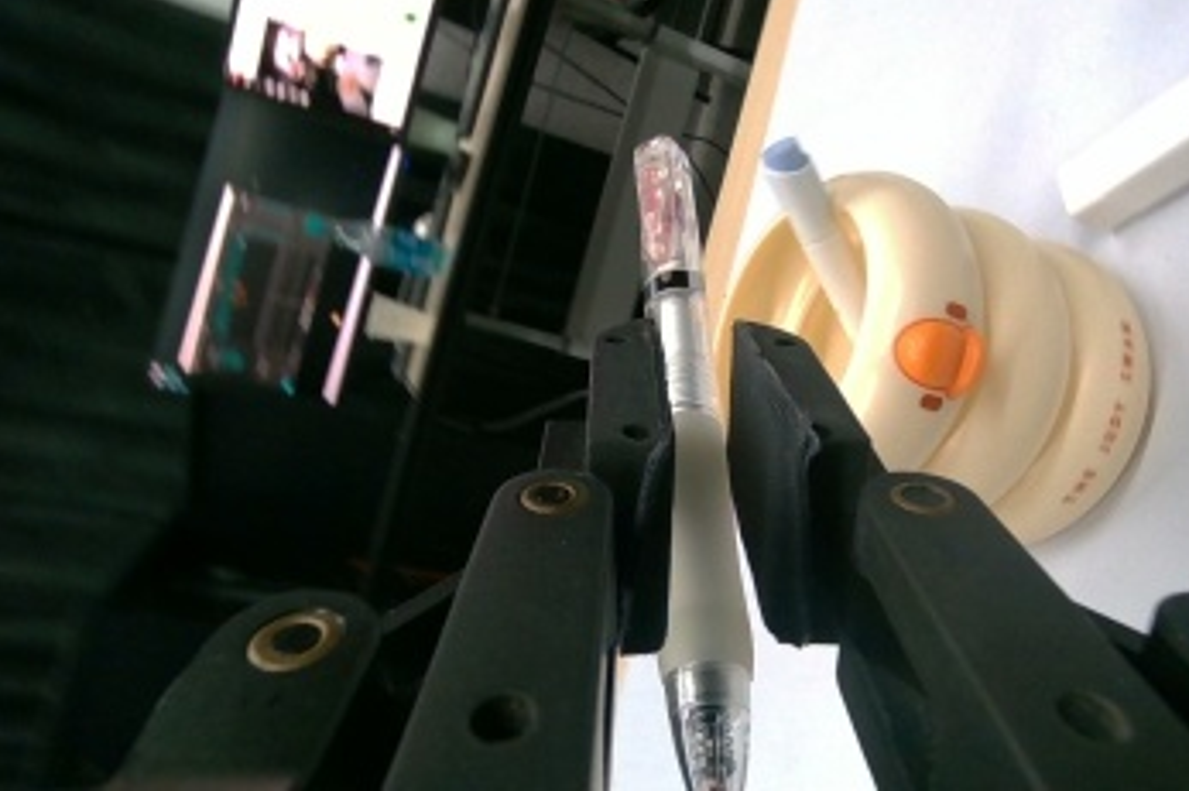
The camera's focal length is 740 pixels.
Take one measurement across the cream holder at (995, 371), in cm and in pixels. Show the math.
True span ≈ 12.2 cm
Edges: (763, 240), (1136, 444)
Span in the image = √((1136 − 763)² + (444 − 240)²) = 425 px
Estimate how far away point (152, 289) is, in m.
1.809
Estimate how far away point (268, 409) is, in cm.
154.9
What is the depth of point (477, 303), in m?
1.624
